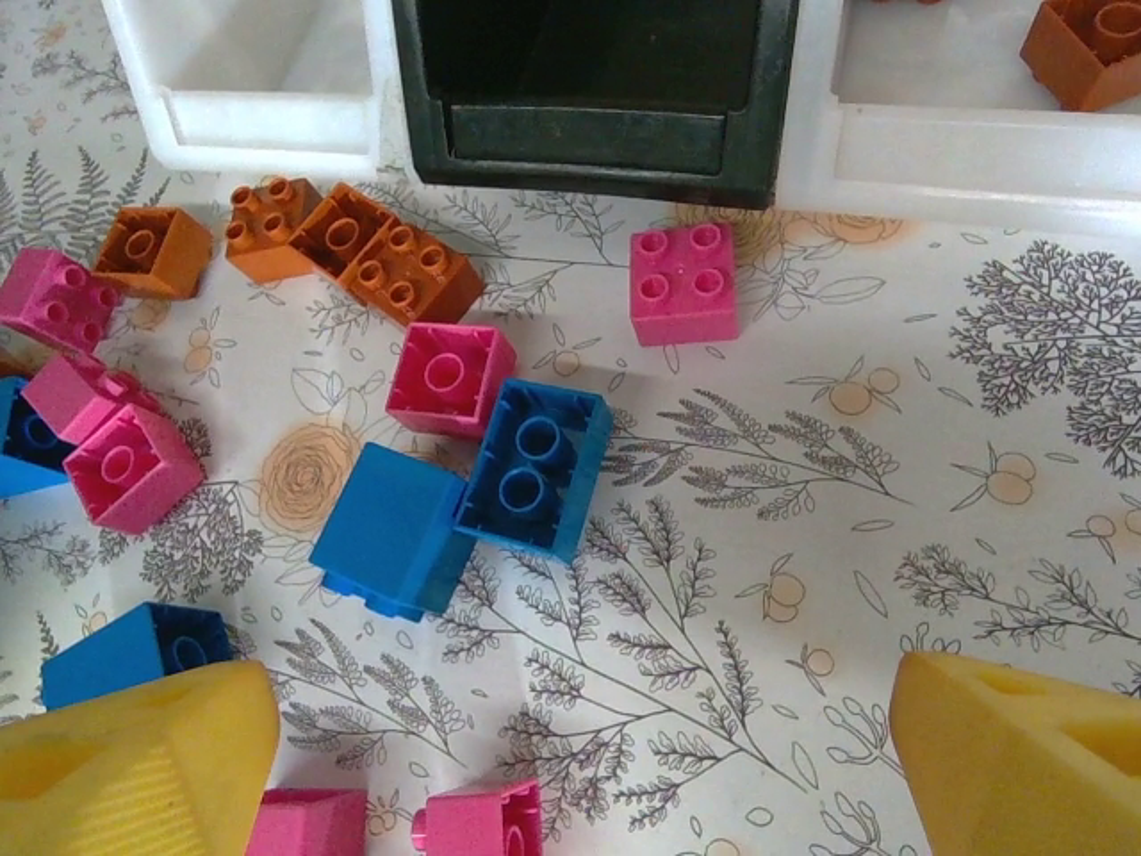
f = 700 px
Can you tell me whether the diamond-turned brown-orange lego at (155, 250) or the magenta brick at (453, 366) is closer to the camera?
The magenta brick
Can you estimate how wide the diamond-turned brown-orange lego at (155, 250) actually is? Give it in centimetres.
3.9 centimetres
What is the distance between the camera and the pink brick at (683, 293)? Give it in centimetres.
21.0 centimetres
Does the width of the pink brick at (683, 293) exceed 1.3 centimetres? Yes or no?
Yes
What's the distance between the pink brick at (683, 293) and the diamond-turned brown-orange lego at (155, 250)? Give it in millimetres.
210 millimetres
